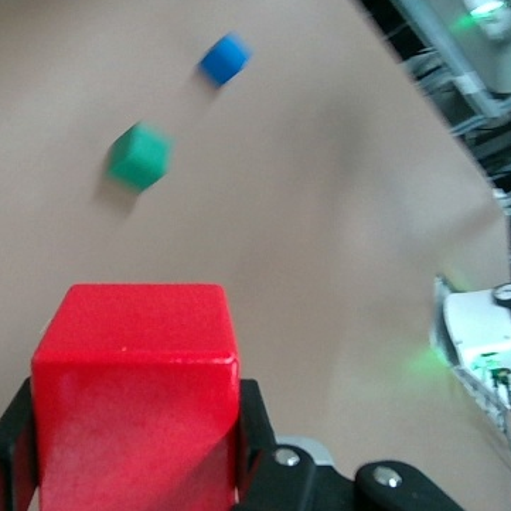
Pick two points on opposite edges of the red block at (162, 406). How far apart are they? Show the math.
True size ~ 4.9 cm
Endpoints: (33, 406), (239, 406)
Size in pixels = 239 - 33 = 206 px
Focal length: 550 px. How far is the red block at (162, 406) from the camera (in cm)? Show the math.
Depth = focal length * true size / size in pixels = 550 * 4.9 / 206 = 13.1 cm
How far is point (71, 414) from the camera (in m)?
0.13
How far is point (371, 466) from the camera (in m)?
0.11
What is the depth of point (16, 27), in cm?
63.7
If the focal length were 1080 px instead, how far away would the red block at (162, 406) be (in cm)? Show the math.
Depth = focal length * true size / size in pixels = 1080 * 4.9 / 206 = 25.7 cm
